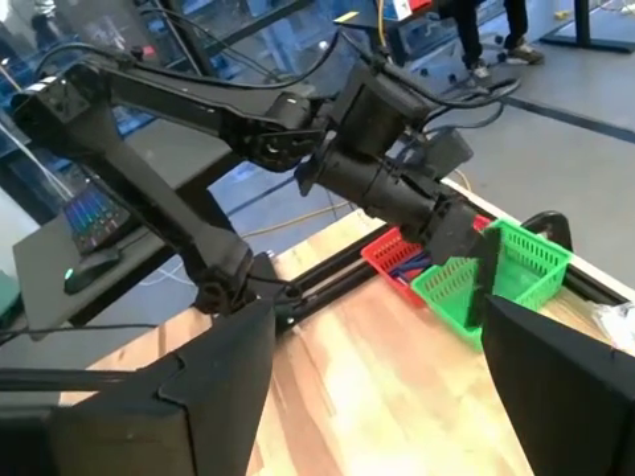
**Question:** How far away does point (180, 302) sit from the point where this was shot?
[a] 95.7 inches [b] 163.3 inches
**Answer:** [a] 95.7 inches

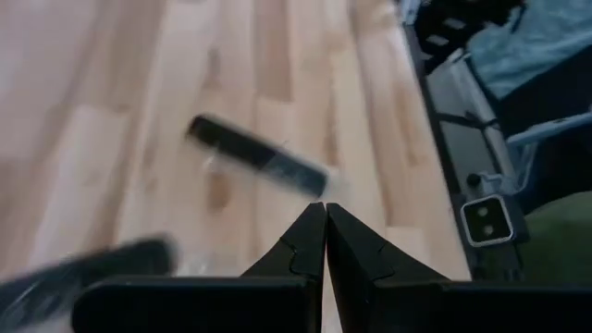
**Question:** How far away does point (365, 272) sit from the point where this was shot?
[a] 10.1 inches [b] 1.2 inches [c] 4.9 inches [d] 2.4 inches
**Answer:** [d] 2.4 inches

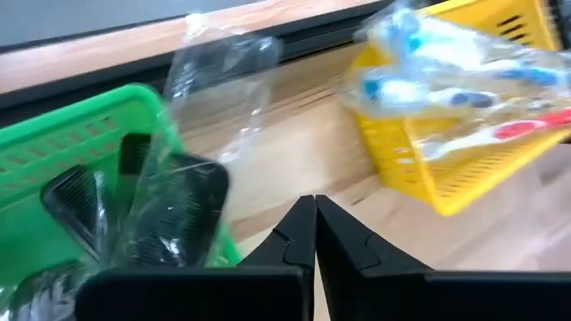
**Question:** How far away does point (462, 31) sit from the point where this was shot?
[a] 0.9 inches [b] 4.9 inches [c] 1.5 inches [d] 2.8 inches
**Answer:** [b] 4.9 inches

